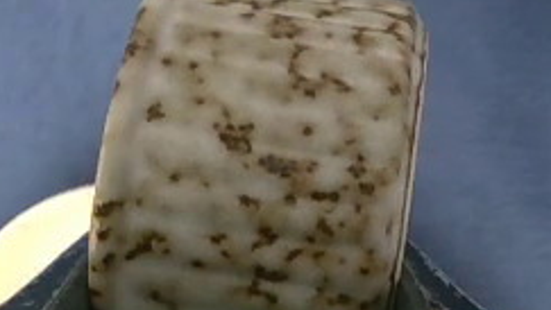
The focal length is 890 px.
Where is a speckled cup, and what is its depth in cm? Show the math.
Location: (259, 177)
Edge pixels: (98, 163), (410, 204)
Apparent span = √((410 − 98)² + (204 − 163)²) = 315 px
Physical span ≈ 4.0 cm
Distance from the camera = focal length × physical span ÷ apparent span = 890 × 4.0 ÷ 315 = 11.3 cm
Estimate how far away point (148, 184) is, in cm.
11.1
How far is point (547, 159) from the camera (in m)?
0.223
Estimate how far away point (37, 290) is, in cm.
11.4
